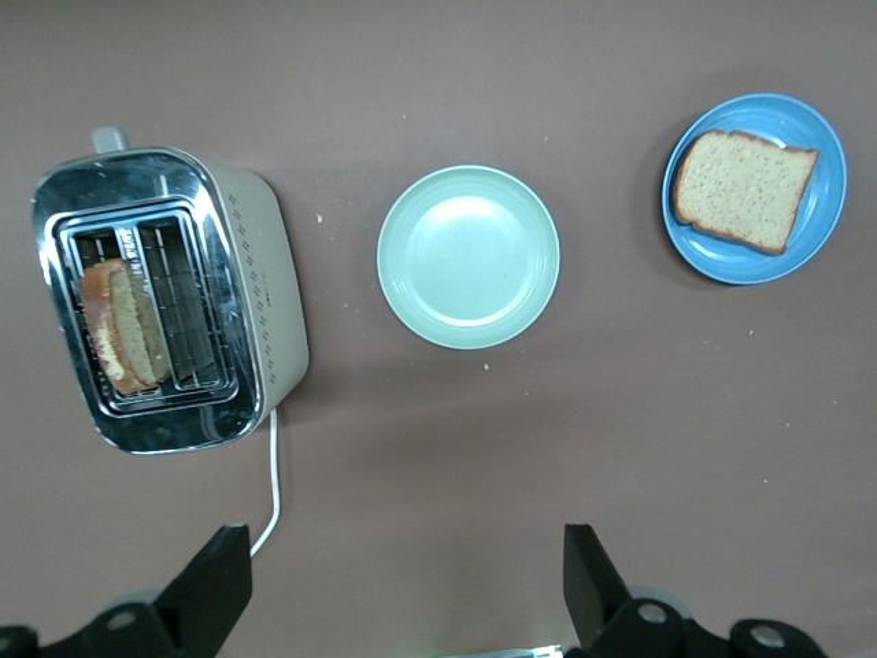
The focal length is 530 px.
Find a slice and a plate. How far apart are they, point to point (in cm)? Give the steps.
Slice: at (747, 189), depth ≈ 56.4 cm
Plate: at (758, 272), depth ≈ 58.9 cm
Difference across the image ≈ 8.9 cm
Depth difference = 58.9 - 56.4 = 2.5 cm
Total distance = √(difference across the image² + depth difference²) = √(8.9² + 2.5²) = 9.2 cm
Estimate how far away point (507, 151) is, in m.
0.581
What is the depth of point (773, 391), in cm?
63.4
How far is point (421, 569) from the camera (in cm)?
68.0
